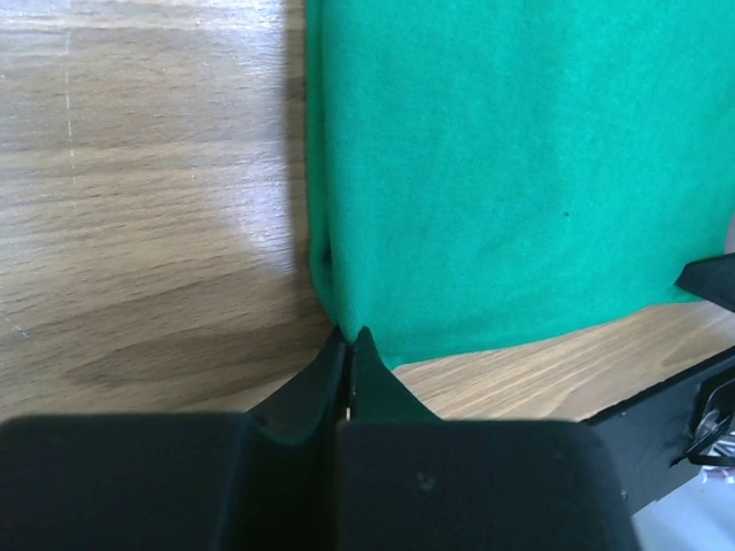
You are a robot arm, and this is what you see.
Input: what depth is point [673, 214] at
Use centimeters. Roughly is fine.
Output: 21 cm
Input: Depth reading at point [656, 294]? Use centimeters. Roughly is fine.
Output: 23 cm
Input: Looking at this photo, what's the depth of point [510, 484]? Use centimeters. Roughly is fine.
Output: 3 cm
Input: Which object, point [351, 96] or point [518, 517], has more distance to the camera?
Output: Point [351, 96]
Input: For this image, determine the depth of point [221, 216]. Use centimeters. Roughly is fine.
Output: 12 cm
Input: Point [38, 355] is how far from point [673, 214]? Use centimeters. Roughly is fine.
Output: 25 cm
Input: distance point [221, 216] and point [351, 96]
Use centimeters. Roughly is fine.
Output: 5 cm
Input: From the camera, how far is point [38, 355]? Use centimeters. Roughly is fine.
Output: 11 cm
